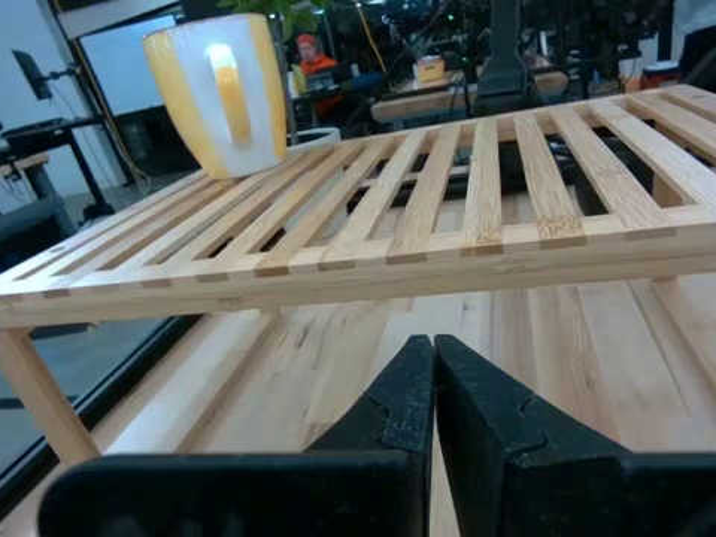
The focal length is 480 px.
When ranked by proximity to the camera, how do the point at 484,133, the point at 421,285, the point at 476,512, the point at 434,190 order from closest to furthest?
the point at 476,512 → the point at 421,285 → the point at 434,190 → the point at 484,133

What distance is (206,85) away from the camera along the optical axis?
0.32m

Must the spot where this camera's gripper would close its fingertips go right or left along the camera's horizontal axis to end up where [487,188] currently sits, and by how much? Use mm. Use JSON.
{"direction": "right", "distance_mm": 46}

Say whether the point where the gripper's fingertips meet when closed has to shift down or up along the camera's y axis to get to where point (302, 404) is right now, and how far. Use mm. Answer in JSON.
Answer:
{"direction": "down", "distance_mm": 92}

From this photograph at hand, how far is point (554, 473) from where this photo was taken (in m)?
0.05

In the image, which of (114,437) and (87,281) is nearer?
(87,281)

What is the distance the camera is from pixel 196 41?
0.32m

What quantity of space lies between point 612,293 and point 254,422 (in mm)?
345

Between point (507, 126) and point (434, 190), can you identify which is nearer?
point (434, 190)

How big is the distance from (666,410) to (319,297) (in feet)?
0.84

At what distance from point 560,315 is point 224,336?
34.9cm

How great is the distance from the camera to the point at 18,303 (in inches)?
9.46

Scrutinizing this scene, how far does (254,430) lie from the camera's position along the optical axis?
0.38 meters

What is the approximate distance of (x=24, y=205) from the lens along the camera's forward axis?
3.81m

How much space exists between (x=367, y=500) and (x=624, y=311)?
44.4 cm

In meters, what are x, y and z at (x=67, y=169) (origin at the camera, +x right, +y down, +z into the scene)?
(-2.649, -0.908, 4.559)

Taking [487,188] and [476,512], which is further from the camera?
[487,188]

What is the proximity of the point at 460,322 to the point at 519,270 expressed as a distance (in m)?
0.29

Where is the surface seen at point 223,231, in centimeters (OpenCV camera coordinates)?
(-6.9, -1.9, 25.3)

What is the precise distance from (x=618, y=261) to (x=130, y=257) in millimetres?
231

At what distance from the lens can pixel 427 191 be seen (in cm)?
24.6

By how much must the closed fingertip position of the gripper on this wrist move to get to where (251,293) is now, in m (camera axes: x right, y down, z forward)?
(-0.061, -0.010, 0.097)

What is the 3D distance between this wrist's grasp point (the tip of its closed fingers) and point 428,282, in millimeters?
78

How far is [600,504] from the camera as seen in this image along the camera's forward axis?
38 millimetres

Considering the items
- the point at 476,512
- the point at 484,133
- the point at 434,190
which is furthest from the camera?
the point at 484,133

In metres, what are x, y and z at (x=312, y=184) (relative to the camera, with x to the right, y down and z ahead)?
(-0.027, -0.051, 0.298)

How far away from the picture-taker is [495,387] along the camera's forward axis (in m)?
0.08
